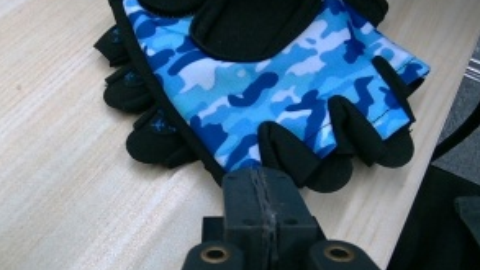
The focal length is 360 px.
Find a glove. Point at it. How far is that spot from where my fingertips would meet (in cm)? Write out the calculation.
Where the fingertips would meet: at (256, 195), depth ≈ 11.4 cm
Glove: at (297, 105), depth ≈ 12.2 cm
Forward = object depth - fingertip depth = 12.2 - 11.4 = 0.8 cm
Right of the fingertips ≈ 1.5 cm
Down from the fingertips ≈ -3.0 cm
Total distance = √(forward² + right² + down²) = √(0.8² + 1.5² + (-3.0)²) = 3.4 cm
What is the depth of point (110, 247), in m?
0.11
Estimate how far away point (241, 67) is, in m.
0.13
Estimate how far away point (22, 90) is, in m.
0.14
